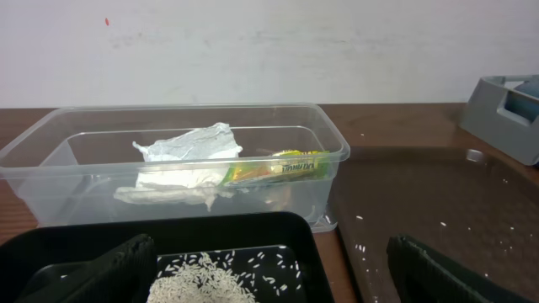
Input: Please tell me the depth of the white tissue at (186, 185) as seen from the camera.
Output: approximately 276 mm
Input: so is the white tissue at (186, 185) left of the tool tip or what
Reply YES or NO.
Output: YES
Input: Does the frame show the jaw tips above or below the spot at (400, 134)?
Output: below
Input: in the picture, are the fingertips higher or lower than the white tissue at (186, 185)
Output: lower
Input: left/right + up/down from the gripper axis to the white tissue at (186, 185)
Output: left: 86 mm and down: 80 mm
